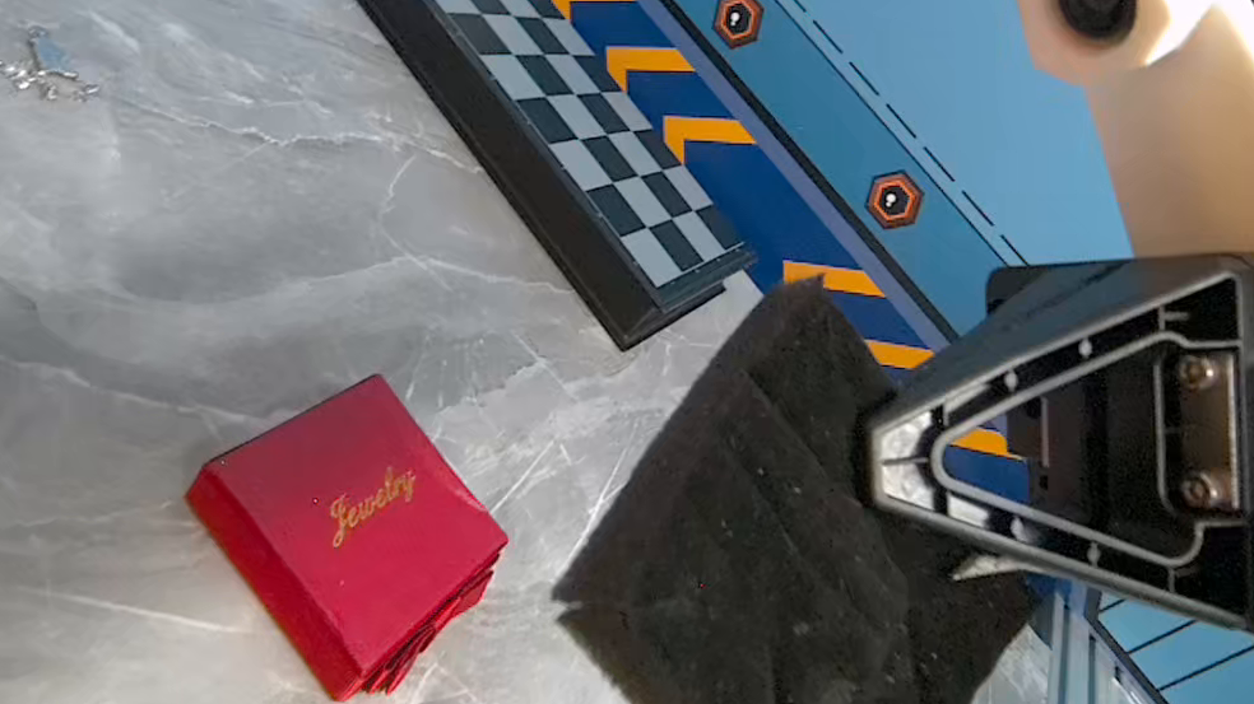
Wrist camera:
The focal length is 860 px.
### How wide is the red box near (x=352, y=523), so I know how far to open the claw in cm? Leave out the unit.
8.2

